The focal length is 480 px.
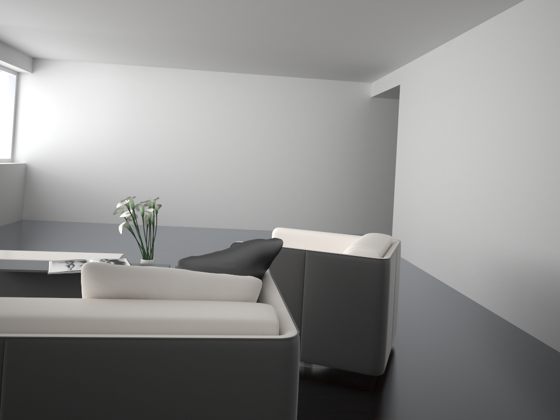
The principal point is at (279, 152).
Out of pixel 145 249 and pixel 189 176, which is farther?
pixel 189 176

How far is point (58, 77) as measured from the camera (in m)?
7.48

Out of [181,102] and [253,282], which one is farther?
[181,102]

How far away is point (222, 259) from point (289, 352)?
521 mm

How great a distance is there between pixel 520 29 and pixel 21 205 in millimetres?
7052

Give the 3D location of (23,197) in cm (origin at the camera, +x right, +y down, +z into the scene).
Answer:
(-394, 70, 741)

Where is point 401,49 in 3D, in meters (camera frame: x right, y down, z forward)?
(1.41, -1.19, 5.56)

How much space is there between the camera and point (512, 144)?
12.5 feet

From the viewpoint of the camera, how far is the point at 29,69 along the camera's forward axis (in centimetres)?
735

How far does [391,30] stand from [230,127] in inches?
141

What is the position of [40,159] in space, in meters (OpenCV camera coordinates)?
(-3.71, 0.11, 7.45)

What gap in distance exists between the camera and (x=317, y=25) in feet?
15.8

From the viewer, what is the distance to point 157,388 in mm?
1260

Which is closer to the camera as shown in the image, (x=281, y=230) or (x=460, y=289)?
(x=281, y=230)

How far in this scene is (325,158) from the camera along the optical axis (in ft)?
25.8

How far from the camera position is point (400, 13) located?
427cm

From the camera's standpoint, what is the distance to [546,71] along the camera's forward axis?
344 centimetres

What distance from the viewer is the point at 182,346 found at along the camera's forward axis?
1.27 meters

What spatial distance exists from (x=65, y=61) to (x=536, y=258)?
692cm

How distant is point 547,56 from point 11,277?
4163mm

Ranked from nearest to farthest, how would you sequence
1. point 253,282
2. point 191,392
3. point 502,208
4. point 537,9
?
point 191,392, point 253,282, point 537,9, point 502,208

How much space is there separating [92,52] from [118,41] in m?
0.99

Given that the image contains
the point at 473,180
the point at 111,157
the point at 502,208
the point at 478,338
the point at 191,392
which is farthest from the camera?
the point at 111,157
